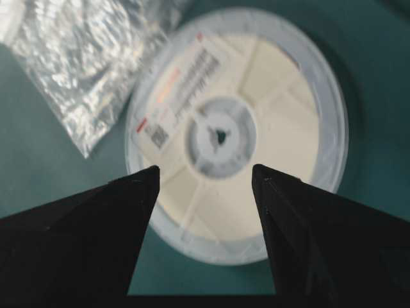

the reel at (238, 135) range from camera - 28.7 cm.
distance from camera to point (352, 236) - 8.1 cm.
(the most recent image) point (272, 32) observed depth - 27.4 cm.
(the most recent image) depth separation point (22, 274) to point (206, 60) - 22.4 cm.
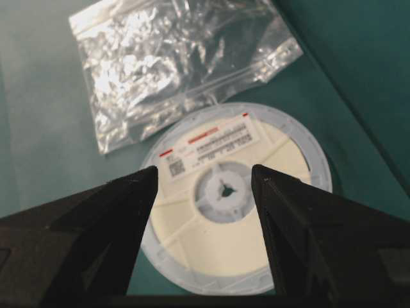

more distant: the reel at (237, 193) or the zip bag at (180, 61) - The zip bag.
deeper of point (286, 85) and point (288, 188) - Point (286, 85).
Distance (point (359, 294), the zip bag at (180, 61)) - 38.4 cm.
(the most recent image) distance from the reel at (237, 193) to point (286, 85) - 11.4 cm.
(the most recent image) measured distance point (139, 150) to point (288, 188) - 30.7 cm.
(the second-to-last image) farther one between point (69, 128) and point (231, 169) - Point (69, 128).
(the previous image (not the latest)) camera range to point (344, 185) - 25.5 cm.
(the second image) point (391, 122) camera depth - 34.7 cm.
